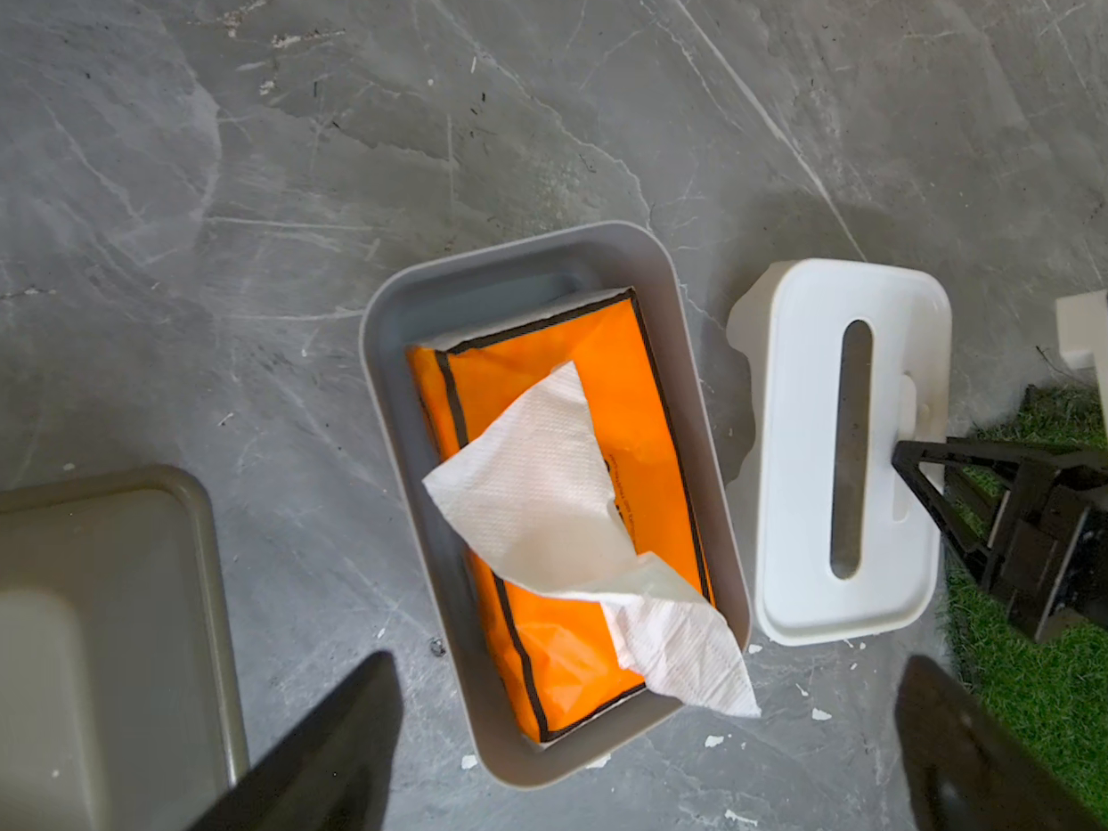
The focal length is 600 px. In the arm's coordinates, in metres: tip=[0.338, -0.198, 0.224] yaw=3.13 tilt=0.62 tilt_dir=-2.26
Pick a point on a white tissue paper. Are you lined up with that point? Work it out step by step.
White tissue paper: pixel (525, 497)
Spot straight below the gripper: (506, 522)
Gap right in the picture ≈ 0.007 m
Gap up in the picture ≈ 0.006 m
Picture right, in the arm's axes = (cos(yaw), sin(yaw)) = (cos(3.13), sin(3.13)) = (-1.000, 0.012)
Picture up, in the arm's axes = (-sin(yaw), cos(yaw)) = (-0.012, -1.000)
Move = gap right * picture right + gap up * picture up = 0.007 * (-1.000, 0.012) + 0.006 * (-0.012, -1.000) = (-0.007, -0.006) m
Goal = tip + move = (0.338, -0.198) + (-0.007, -0.006) = (0.331, -0.204) m
Distance to move = sqrt((-0.007)^2 + (-0.006)^2) = 0.009 m
Lined up (within 0.02 m)? 0.009 < 0.02, so yes
